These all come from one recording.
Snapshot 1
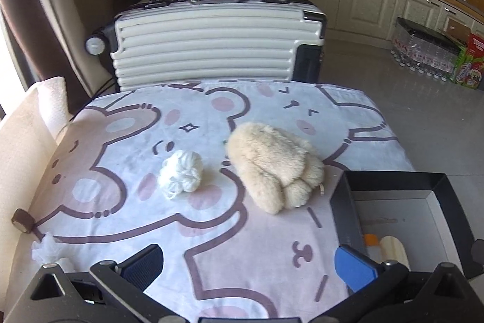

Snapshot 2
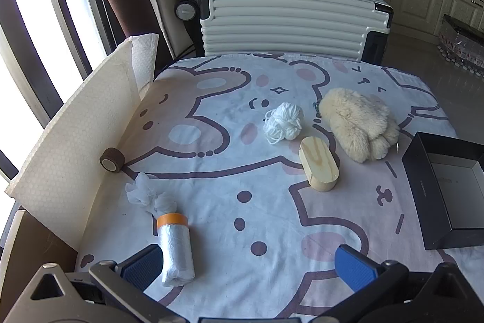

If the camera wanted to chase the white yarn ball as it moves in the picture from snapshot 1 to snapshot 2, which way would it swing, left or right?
right
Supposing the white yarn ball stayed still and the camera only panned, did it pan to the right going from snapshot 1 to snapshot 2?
no
